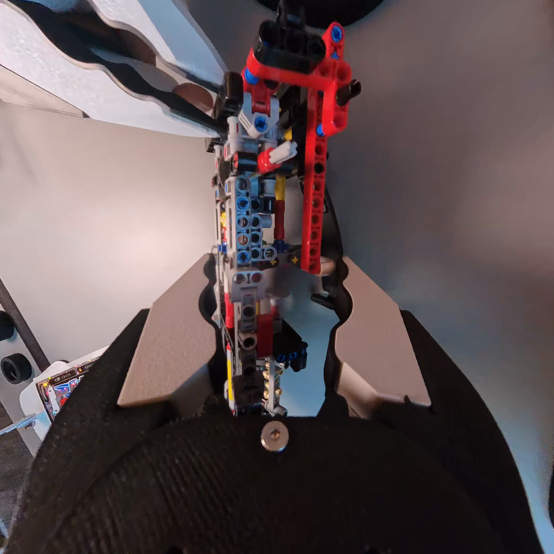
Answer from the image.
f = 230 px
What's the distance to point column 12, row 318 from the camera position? I'd say 33.1 cm.
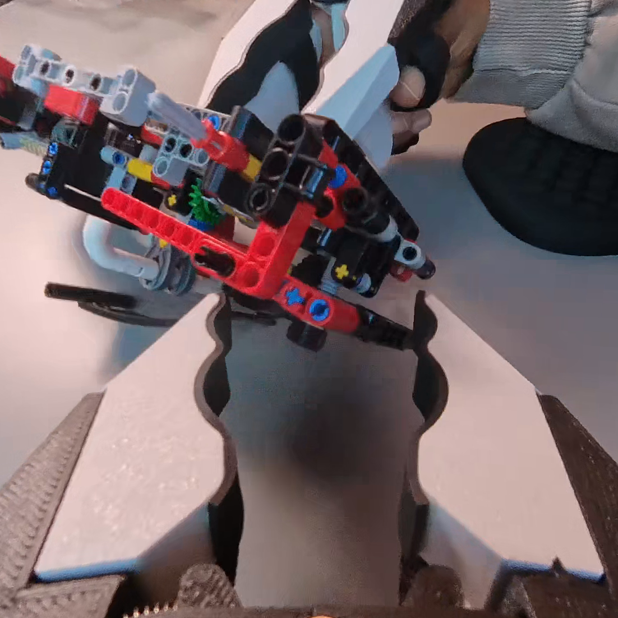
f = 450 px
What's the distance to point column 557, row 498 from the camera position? I'd say 6.8 cm.
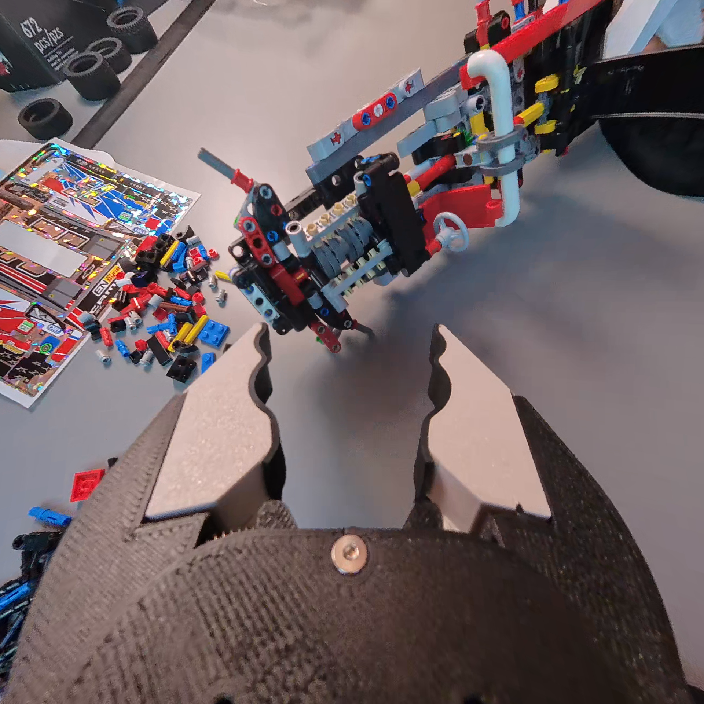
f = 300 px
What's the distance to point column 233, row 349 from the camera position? I'd say 11.0 cm.
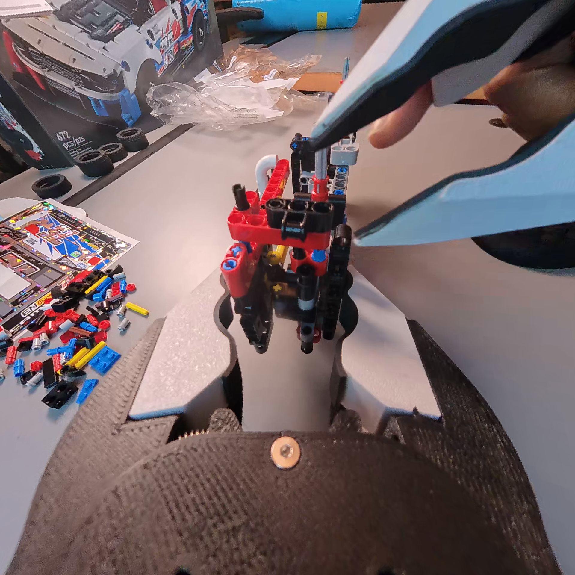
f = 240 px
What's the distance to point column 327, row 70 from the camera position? I'd say 49.4 cm.
